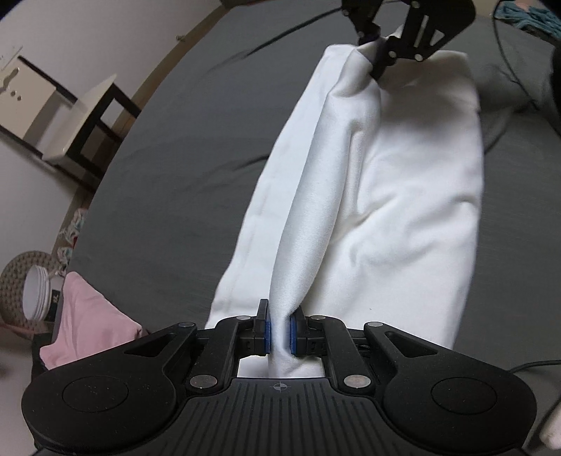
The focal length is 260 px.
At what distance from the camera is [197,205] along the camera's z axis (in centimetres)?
28.9

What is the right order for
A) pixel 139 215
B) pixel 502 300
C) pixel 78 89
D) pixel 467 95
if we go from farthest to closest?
pixel 78 89 → pixel 139 215 → pixel 467 95 → pixel 502 300

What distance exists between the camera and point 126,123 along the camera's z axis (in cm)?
130.7

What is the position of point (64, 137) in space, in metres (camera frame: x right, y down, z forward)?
(-0.903, -0.445, 0.760)

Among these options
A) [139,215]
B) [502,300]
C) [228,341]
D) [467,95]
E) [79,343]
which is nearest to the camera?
[228,341]

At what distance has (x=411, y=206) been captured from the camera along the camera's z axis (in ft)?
0.595

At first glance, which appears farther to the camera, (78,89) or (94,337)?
(78,89)

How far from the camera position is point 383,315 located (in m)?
0.167

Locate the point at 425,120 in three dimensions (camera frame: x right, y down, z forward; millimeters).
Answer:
(142, -120, 209)

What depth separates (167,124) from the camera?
370mm

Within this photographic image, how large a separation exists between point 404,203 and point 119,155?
457 mm

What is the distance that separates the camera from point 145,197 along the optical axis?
32.6cm

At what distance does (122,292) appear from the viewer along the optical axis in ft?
0.943

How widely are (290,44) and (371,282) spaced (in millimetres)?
418

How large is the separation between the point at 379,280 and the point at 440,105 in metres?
0.196

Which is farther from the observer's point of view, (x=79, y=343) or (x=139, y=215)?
(x=139, y=215)

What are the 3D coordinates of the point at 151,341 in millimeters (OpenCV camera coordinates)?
(-44, 33, 78)

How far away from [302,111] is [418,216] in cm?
18.1

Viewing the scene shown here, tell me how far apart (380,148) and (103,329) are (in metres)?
0.335

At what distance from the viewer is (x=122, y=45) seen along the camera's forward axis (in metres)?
1.068

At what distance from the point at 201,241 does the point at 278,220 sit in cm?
9.0

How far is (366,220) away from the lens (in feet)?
0.626

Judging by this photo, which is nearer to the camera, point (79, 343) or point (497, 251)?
point (497, 251)
